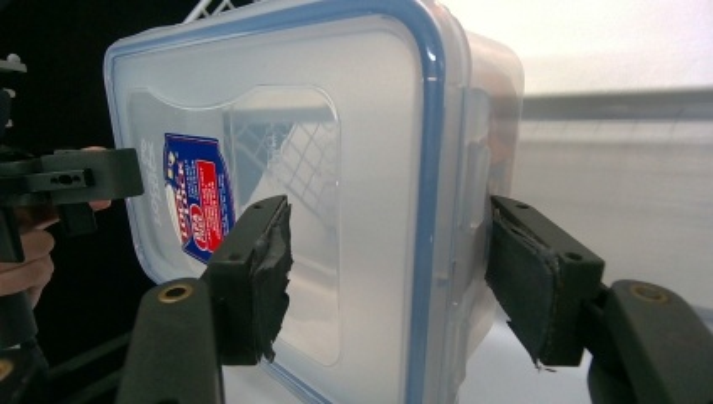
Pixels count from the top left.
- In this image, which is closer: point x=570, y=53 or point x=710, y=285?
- Point x=710, y=285
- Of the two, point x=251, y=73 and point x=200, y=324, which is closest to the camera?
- Point x=200, y=324
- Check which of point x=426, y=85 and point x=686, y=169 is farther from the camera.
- Point x=686, y=169
